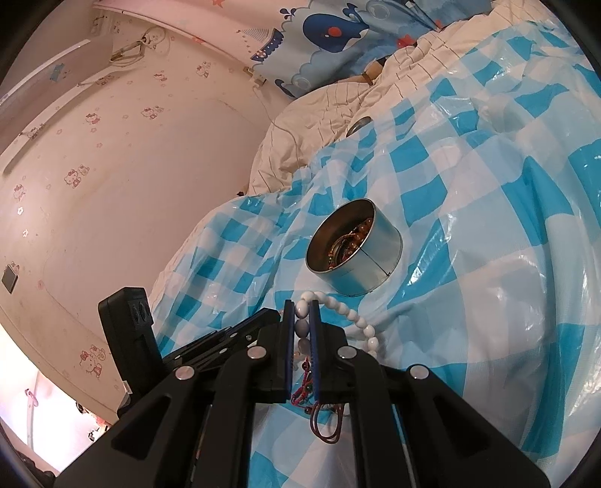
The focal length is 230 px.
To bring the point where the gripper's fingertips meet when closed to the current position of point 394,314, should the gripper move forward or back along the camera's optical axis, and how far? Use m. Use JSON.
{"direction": "forward", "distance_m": 0.022}

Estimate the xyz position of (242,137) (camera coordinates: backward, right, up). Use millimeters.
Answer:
(-1117, -327, 620)

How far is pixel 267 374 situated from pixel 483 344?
11.8cm

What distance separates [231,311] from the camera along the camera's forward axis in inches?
15.59

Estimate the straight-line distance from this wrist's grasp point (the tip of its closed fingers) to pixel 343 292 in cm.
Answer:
11.8

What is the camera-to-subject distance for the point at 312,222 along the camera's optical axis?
40.1 centimetres

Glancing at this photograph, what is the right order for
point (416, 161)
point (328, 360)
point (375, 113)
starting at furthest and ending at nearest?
point (375, 113) > point (416, 161) > point (328, 360)

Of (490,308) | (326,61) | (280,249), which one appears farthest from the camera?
(326,61)

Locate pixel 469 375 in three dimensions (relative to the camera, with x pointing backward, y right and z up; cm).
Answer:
(-9.2, 9.6, -7.1)

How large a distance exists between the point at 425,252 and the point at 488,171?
85 millimetres

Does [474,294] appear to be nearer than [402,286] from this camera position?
Yes

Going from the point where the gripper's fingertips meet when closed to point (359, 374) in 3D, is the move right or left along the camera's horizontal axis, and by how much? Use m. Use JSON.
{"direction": "right", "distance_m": 0.017}

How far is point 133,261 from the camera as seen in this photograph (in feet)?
2.309

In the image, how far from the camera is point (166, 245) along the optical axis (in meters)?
0.799

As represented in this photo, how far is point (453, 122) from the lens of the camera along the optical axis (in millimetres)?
232

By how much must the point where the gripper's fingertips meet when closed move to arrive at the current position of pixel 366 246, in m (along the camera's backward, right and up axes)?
(-0.070, 0.055, 0.041)

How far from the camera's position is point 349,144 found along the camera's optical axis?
19.62 inches

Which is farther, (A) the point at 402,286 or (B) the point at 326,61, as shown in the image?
(B) the point at 326,61

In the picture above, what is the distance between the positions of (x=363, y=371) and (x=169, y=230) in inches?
37.05

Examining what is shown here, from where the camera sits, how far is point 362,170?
390mm

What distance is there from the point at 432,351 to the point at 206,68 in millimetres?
1554

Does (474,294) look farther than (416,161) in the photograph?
No

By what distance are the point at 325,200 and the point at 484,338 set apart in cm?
35.7

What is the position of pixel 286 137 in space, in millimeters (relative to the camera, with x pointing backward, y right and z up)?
(-832, -61, 450)

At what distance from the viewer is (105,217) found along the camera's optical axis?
660 mm

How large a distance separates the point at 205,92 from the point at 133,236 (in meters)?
0.954

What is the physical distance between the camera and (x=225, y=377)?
0.063m
